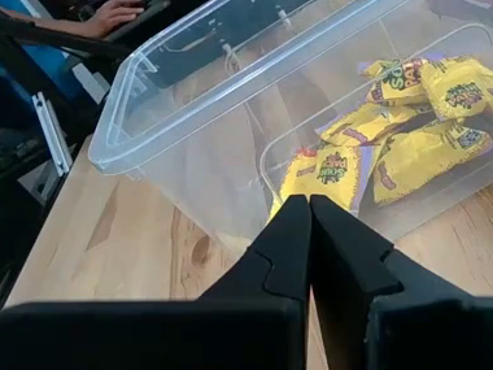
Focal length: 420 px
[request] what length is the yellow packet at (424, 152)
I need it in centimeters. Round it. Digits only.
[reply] 6
